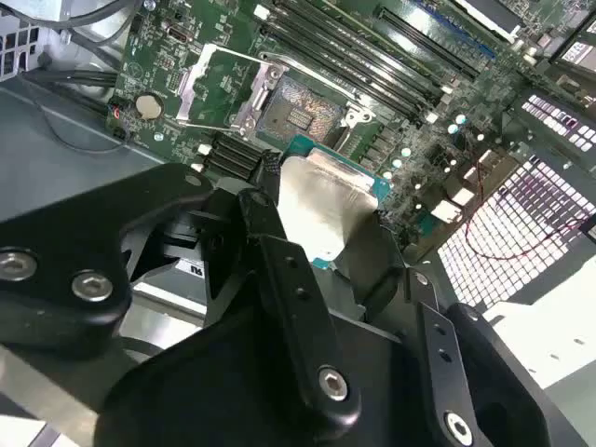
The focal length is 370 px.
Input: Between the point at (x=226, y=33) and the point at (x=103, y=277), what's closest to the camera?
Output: point at (x=103, y=277)
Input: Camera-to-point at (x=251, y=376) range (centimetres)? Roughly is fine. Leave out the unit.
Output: 6
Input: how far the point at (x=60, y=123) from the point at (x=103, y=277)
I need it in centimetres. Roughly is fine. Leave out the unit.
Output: 30
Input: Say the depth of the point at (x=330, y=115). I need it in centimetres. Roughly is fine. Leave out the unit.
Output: 30
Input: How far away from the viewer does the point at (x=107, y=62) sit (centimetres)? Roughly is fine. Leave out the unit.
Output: 30
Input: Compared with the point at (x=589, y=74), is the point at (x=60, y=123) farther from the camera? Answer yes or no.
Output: yes
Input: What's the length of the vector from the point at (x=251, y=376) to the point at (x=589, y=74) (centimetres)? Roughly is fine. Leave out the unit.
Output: 26
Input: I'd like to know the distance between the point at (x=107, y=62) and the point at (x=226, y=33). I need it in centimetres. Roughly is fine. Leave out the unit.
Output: 10
